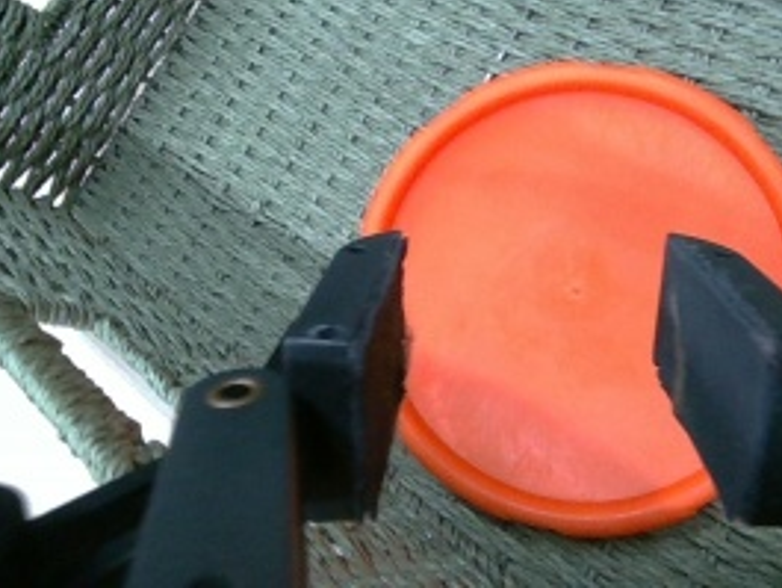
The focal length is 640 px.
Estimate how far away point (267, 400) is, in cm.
6.8
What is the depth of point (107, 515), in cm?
6.4
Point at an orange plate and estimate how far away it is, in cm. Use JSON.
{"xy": [585, 158], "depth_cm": 22.4}
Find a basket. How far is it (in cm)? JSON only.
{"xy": [119, 149], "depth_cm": 34.9}
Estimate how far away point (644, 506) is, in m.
0.19
